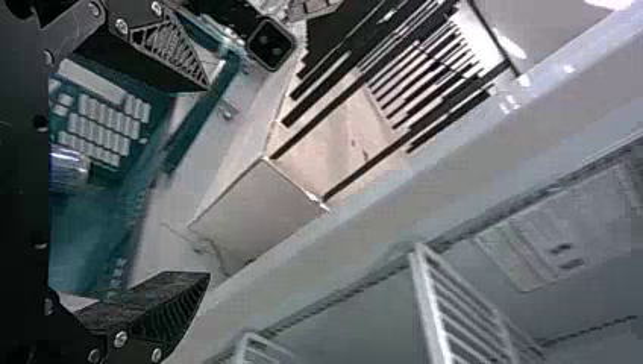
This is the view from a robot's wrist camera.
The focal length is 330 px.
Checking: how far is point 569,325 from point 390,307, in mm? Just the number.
246
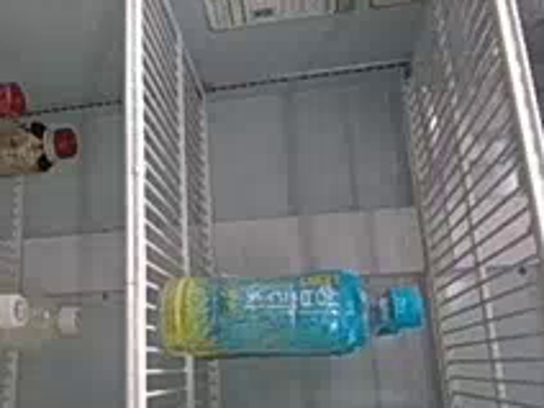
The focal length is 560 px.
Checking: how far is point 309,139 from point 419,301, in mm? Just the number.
385
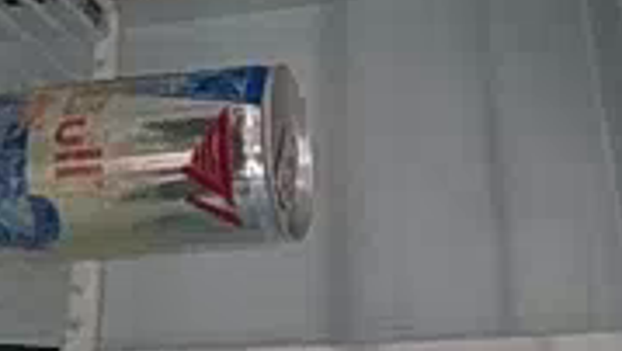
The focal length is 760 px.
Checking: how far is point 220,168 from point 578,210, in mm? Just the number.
213
